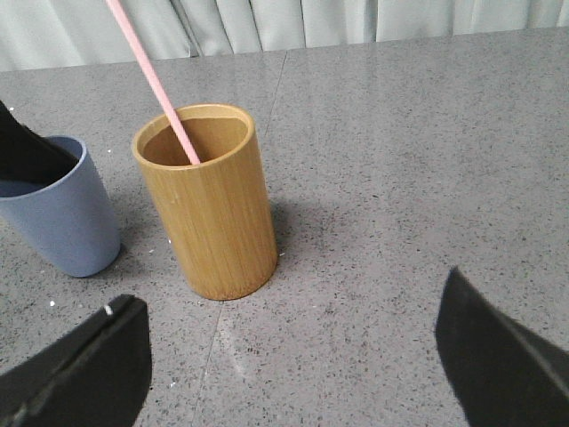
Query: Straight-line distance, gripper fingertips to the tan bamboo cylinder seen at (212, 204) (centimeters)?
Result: Looks like 17.4 centimeters.
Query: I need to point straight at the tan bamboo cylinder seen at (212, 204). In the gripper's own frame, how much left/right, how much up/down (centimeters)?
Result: Shift 4.9 centimeters left and 2.8 centimeters down.
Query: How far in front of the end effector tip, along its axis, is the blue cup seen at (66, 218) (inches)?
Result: That'd be 8.2 inches.
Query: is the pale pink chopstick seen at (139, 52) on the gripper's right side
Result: no
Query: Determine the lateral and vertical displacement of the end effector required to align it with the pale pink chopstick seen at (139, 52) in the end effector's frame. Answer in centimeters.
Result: Shift 10.0 centimeters left and 6.2 centimeters up.
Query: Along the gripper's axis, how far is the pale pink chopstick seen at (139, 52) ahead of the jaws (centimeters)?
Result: Around 21.4 centimeters forward.
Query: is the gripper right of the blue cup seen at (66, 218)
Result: yes
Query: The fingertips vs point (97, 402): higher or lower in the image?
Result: In the image, the fingertips appear higher than point (97, 402).
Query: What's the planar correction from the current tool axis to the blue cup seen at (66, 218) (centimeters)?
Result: You'd move 16.8 centimeters left and 5.7 centimeters down.
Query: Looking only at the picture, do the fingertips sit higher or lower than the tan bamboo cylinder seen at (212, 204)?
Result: In the picture, the fingertips appear lower than the tan bamboo cylinder seen at (212, 204).
